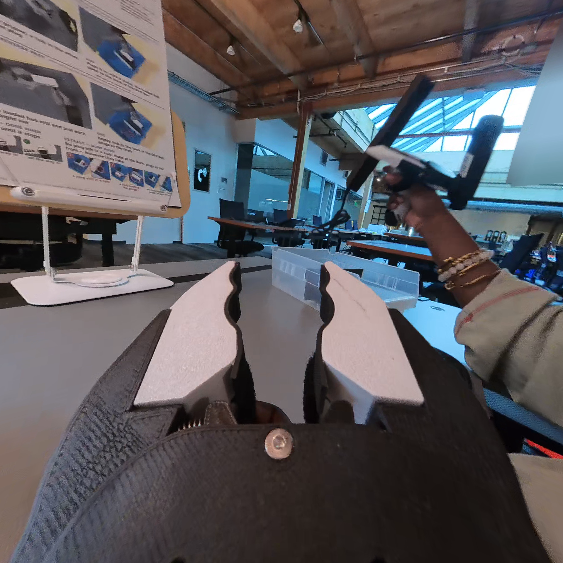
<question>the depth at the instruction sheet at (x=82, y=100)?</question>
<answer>I'd say 38.6 cm.</answer>
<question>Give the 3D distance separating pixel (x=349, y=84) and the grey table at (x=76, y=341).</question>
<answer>Straight line: 528.4 cm.</answer>
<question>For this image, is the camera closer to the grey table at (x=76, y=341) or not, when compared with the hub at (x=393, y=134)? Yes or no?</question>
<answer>yes</answer>
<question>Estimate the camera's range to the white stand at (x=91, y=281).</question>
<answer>About 44.4 cm.</answer>
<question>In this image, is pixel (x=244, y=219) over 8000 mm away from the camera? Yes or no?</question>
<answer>no</answer>
